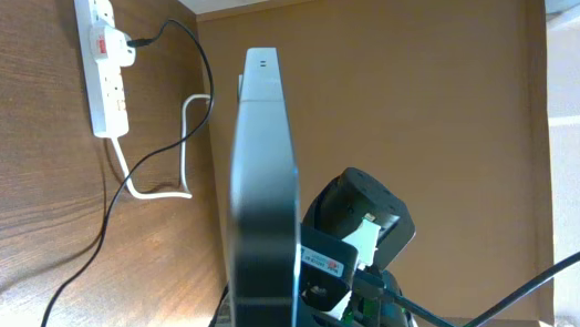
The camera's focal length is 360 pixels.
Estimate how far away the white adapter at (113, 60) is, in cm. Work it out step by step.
Actual size ≈ 7.1 cm
Edges: (83, 65), (134, 58)
Size in pixels = √((134 − 83)² + (65 − 58)²) = 51 px
Distance = focal length × actual size / size in pixels = 360 × 7.1 / 51 = 50.1 cm
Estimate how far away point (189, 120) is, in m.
0.855
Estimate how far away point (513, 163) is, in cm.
80.7
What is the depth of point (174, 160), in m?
0.765
